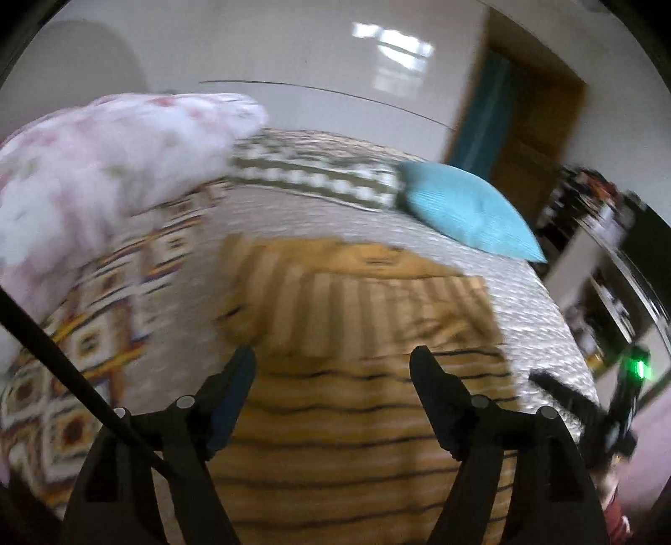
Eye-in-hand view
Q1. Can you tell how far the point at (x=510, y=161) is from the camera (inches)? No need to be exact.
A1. approximately 94 inches

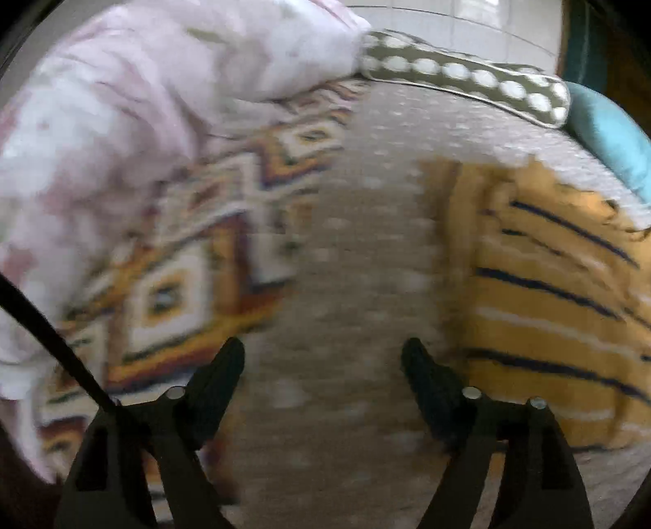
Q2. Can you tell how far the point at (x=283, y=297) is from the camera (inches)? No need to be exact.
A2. approximately 6 inches

